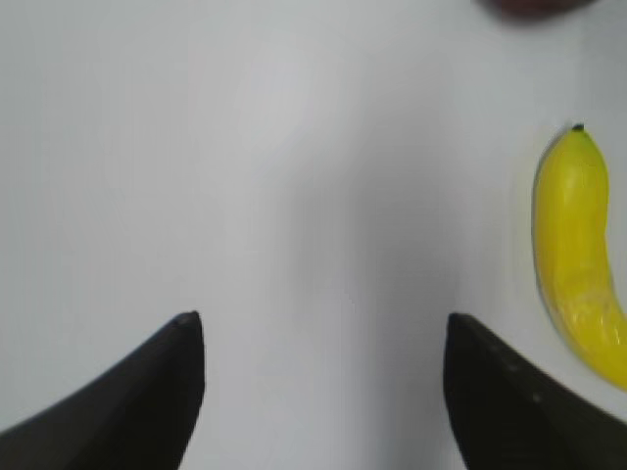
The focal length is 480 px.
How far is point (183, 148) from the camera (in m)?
0.286
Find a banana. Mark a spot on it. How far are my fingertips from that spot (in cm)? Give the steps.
Where the fingertips would meet: pixel (325, 351), depth ≈ 12.0 cm
Banana: pixel (578, 255), depth ≈ 25.9 cm
Ahead = object depth − fingertip depth = 25.9 − 12.0 = 13.9 cm
Right of the fingertips ≈ 13.8 cm
Down from the fingertips ≈ -1.4 cm
Distance = √(ahead² + right² + down²) = √(13.9² + 13.8² + (-1.4)²) = 19.6 cm
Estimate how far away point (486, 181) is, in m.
0.284
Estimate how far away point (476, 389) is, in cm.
9.8
